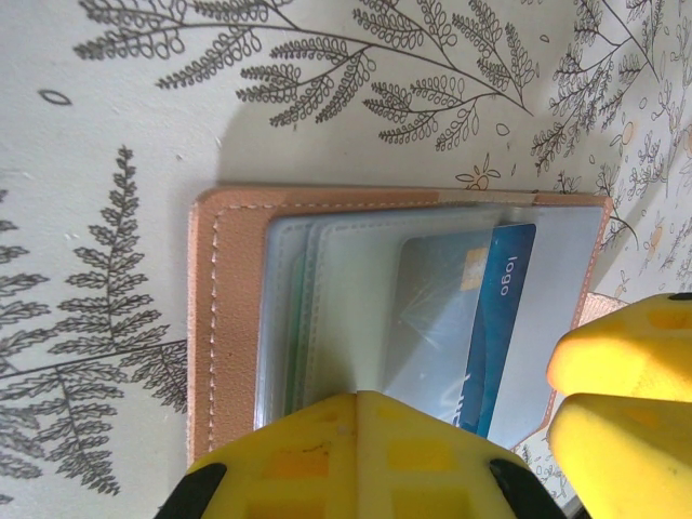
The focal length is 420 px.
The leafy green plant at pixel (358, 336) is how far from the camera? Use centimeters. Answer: I don't see a leafy green plant.
What depth would a depth sensor at the camera report for the unfolded card holder at pixel (233, 314)? Use centimeters. Answer: Somewhere near 7.7 centimeters.
